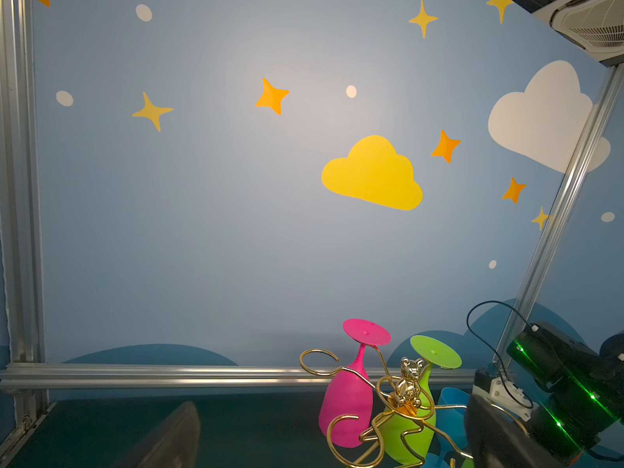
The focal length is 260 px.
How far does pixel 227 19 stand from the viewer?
48.2 centimetres

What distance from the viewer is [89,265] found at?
1.703ft

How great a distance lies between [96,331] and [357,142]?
634mm

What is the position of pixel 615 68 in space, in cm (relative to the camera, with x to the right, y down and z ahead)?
(77.0, -39.1, 66.3)

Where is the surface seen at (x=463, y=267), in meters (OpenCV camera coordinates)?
(0.425, 0.091, 0.703)

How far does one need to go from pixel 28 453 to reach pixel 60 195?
38.7 centimetres

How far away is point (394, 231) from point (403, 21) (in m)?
0.388

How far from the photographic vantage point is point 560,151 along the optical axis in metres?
0.694

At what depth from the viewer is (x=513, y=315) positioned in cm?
77.8

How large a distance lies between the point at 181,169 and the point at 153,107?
0.317 ft

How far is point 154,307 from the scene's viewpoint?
0.555 m

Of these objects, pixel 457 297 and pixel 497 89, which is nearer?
pixel 497 89

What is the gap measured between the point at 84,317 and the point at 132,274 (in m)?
0.120

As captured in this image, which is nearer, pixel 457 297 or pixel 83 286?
pixel 83 286

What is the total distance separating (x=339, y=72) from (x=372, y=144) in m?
0.140

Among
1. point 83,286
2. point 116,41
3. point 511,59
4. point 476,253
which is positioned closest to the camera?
point 116,41

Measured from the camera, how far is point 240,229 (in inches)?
21.94

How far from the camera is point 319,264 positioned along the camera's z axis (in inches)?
23.97

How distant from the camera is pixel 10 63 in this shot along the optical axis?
43.6 cm

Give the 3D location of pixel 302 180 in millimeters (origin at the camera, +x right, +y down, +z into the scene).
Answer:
(-18, -99, 560)

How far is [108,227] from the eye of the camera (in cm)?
51.2

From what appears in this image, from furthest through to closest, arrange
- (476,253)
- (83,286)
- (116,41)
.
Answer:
1. (476,253)
2. (83,286)
3. (116,41)

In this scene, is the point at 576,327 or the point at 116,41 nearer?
the point at 116,41
